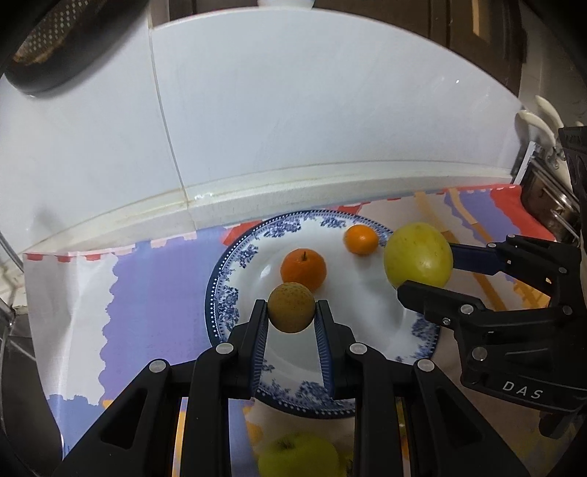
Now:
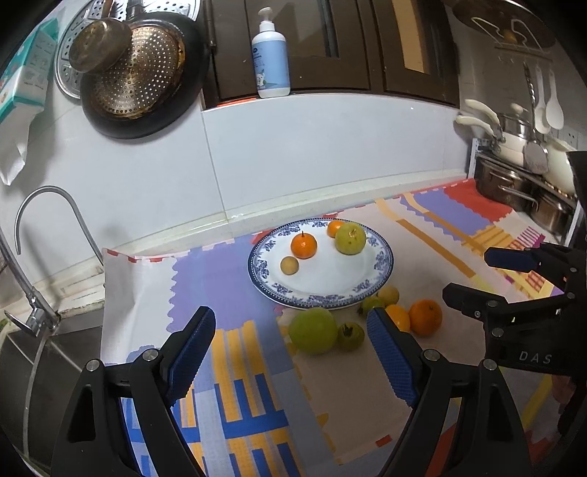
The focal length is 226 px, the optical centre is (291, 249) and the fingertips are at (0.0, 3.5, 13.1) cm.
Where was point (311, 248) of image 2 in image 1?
[316, 275]
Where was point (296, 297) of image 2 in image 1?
[278, 383]
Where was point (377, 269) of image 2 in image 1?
[417, 335]
